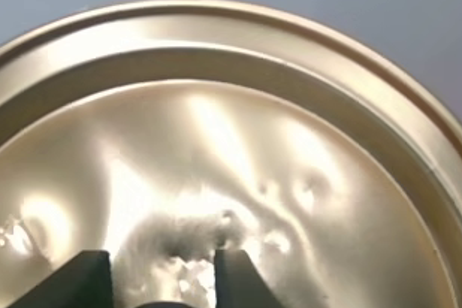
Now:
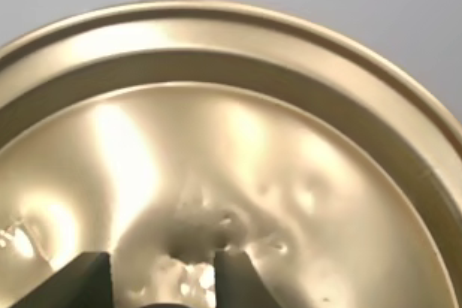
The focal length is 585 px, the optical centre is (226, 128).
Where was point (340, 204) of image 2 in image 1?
moved
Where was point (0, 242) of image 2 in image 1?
moved
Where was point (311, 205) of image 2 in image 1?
moved
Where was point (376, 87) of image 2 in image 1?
moved
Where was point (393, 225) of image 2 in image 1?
moved
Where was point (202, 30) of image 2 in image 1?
moved
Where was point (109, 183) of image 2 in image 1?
moved
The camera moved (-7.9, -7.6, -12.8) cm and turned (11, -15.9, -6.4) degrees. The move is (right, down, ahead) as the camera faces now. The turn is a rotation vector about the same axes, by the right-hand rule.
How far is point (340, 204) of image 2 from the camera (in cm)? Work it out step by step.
Same point in image 1: it moved, so can't triangulate
Estimated depth ≈ 15.0 cm
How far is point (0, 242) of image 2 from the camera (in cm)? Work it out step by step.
Same point in image 1: it moved, so can't triangulate
Estimated depth ≈ 14.9 cm
